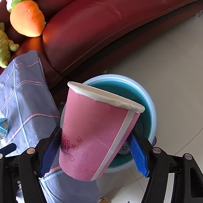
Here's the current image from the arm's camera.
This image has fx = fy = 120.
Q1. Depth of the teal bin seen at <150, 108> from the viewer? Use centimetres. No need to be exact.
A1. Approx. 23cm.

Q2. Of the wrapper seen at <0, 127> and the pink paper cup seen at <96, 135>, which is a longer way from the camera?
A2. The wrapper.

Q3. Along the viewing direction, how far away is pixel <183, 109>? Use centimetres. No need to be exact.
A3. Approx. 57cm.

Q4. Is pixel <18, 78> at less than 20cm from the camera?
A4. No.

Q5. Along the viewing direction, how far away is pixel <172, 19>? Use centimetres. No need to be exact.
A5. Approx. 54cm.

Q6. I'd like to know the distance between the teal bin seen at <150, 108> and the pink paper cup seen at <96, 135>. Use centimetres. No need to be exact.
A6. Approx. 18cm.

